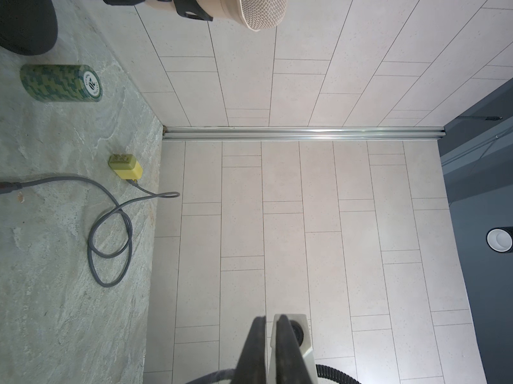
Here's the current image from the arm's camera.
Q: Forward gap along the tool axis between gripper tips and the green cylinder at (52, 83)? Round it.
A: 22 cm
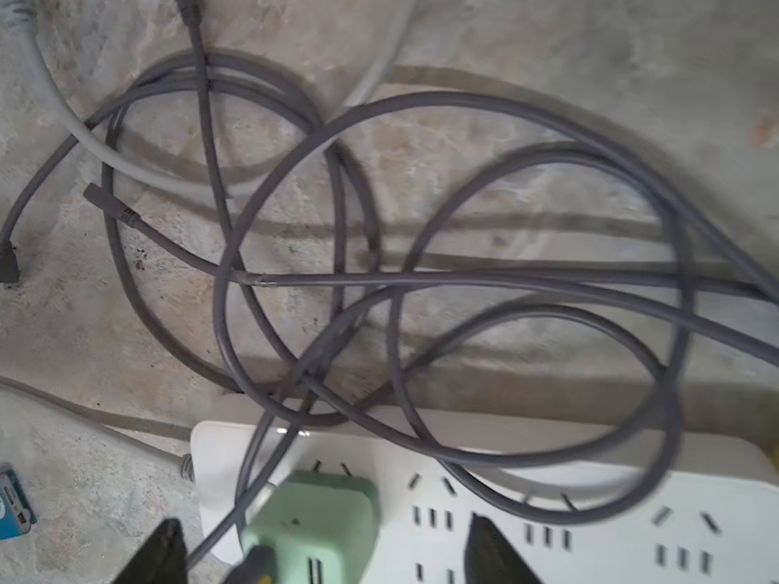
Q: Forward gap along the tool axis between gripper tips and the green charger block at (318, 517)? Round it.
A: 6 cm
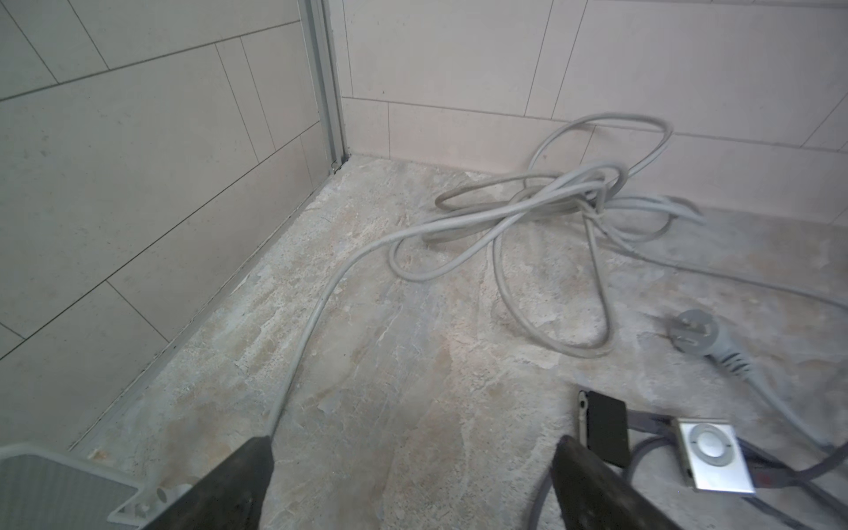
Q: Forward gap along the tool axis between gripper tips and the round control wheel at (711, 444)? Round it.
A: 6 cm
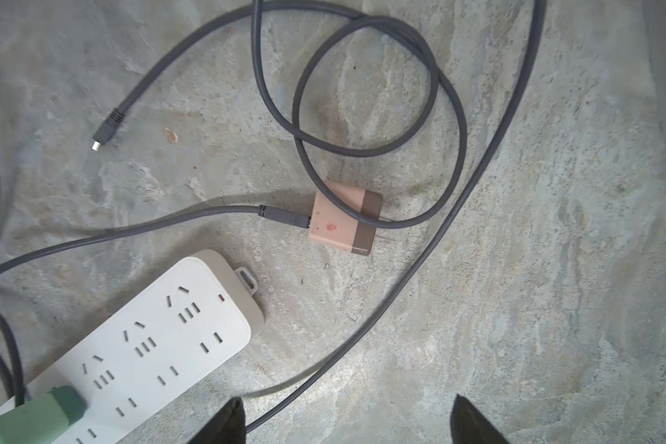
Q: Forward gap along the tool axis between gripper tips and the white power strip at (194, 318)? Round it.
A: 9 cm
